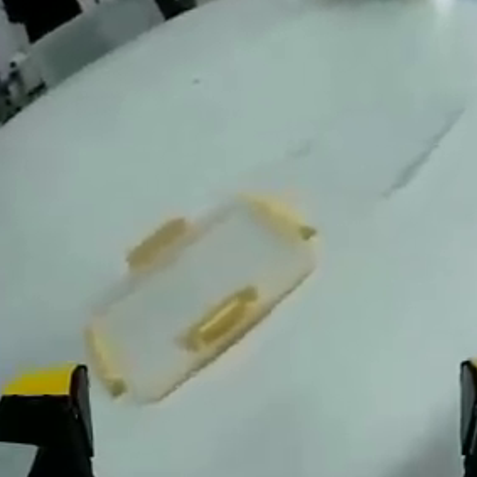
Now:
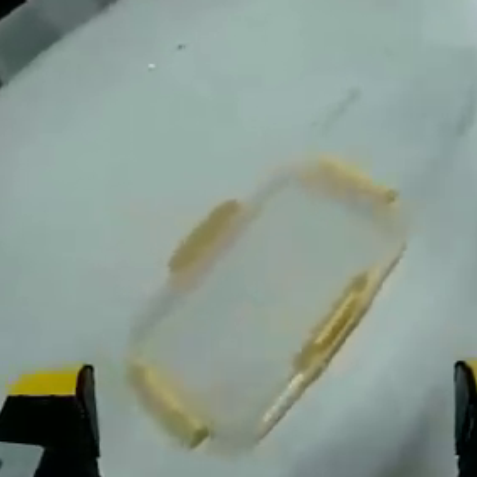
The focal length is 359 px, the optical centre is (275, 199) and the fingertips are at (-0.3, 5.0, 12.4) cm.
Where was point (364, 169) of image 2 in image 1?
[298, 207]
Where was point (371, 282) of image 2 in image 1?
[266, 295]
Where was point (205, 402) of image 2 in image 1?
[129, 365]
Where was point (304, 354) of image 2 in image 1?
[190, 337]
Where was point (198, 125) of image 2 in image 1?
[188, 152]
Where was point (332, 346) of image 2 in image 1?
[226, 338]
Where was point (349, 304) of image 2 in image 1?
[236, 308]
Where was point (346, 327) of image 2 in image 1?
[240, 326]
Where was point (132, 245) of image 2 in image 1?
[113, 243]
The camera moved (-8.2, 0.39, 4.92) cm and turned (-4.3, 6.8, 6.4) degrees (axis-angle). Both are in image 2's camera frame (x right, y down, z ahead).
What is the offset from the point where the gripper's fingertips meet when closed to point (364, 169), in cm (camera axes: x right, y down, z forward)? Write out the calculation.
In image 1: (298, 207)
Lens distortion: small
Without the rotation = (298, 207) rotated by (4.3, -6.8, -6.4) degrees = (255, 180)
Shift in x = 255 - 364 = -109 px
Pixels from centre = 255 - 275 = -20 px
Depth = (focal length * move right - pixels from centre * move ahead) / shift = (359 * (-8.2) - (-20) * 4.92) / (-109) = (-2943.8 - (-98.4)) / (-109) = -2845.4 / (-109) = 26.1 cm
Right of the camera = (x - centre x) * depth / focal length = (364 - 275) * 26.1 / 359 = 6.5 cm
Down from the camera = (y - centre y) * depth / focal length = (169 - 199) * 26.1 / 359 = -2.2 cm
From the fingertips = (right, down, depth) - fingertips = (6.5, -2.2, 26.1) - (-0.3, 5.0, 12.4) = (6.8, -7.2, 13.7) cm
Is that point where the fingertips would close? no
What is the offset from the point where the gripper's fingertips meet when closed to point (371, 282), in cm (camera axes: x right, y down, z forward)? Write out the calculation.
In image 1: (266, 295)
Lens distortion: small
Without the rotation = (266, 295) rotated by (4.3, -6.8, -6.4) degrees = (233, 270)
Shift in x = 233 - 371 = -138 px
Pixels from centre = 233 - 275 = -42 px
Depth = (focal length * move right - pixels from centre * move ahead) / shift = (359 * (-8.2) - (-42) * 4.92) / (-138) = (-2943.8 - (-206.64)) / (-138) = -2737.16 / (-138) = 19.8 cm
Right of the camera ~ 5.5 cm
Down from the camera ~ 4.8 cm
From the fingertips = (right, down, depth) - fingertips = (5.5, 4.8, 19.8) - (-0.3, 5.0, 12.4) = (5.8, -0.2, 7.4) cm
Is that point where the fingertips would close? no
